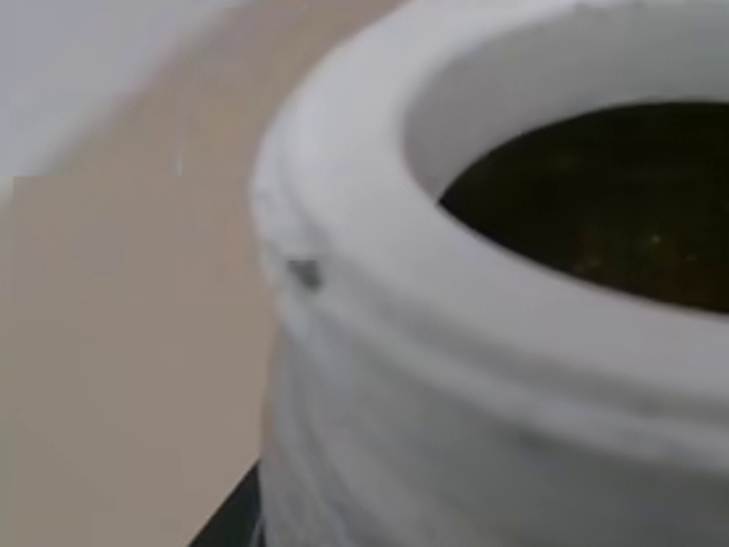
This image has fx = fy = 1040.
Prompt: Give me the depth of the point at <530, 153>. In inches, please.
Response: 2.6 inches

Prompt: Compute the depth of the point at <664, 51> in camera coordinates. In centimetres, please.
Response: 6.4 centimetres

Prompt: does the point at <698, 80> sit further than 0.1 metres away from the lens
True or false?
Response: false

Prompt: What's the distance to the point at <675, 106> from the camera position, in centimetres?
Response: 6.6 centimetres

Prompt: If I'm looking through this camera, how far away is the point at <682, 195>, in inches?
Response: 2.7 inches

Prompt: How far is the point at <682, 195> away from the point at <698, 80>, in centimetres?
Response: 0.8 centimetres

